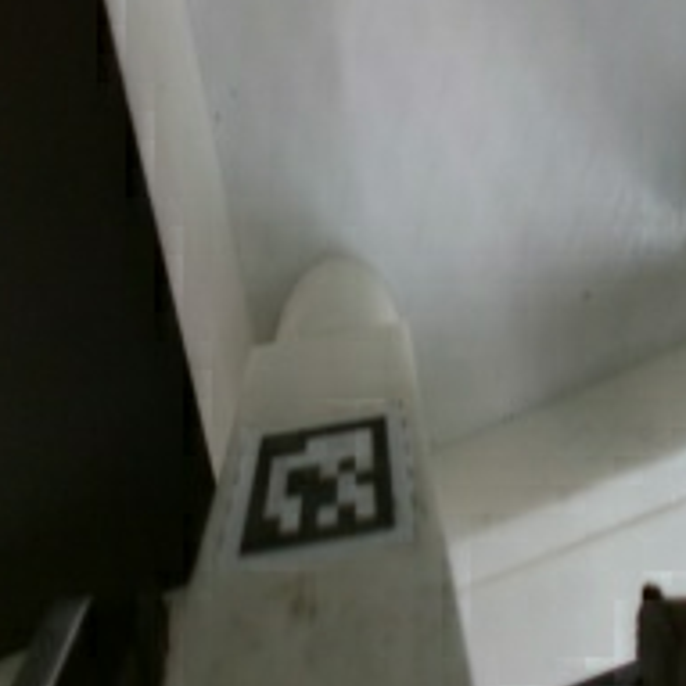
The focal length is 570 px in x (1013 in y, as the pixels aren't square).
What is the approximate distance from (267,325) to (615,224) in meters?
0.087

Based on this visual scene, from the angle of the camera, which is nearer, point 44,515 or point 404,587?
point 404,587

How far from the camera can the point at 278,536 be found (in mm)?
74

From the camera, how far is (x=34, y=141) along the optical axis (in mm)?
137

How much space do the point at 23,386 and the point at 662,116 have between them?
16.3 cm

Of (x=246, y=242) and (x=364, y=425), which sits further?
(x=246, y=242)

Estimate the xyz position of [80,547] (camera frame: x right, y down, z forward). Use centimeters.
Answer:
(-7.2, 3.2, 16.0)

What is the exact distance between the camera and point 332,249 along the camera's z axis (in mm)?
140

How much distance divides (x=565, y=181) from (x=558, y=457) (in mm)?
37

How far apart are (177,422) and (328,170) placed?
0.056 m

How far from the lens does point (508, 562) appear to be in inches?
4.99

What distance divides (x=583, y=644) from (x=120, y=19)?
0.401ft

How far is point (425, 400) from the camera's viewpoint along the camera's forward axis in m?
0.148

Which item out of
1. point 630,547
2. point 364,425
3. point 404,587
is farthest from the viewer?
point 630,547

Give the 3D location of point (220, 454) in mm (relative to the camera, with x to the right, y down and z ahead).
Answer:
(-26, 13, 123)

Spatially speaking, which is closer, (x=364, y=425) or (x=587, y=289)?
(x=364, y=425)

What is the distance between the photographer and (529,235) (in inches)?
5.42

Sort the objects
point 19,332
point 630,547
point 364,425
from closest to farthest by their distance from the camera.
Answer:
point 364,425 < point 630,547 < point 19,332

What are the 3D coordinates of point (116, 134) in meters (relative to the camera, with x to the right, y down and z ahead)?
(-0.053, -0.028, 0.136)

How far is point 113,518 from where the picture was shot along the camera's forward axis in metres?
0.158

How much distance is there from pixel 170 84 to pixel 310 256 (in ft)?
0.137

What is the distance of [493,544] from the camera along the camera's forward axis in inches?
4.96

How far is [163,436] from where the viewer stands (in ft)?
0.501
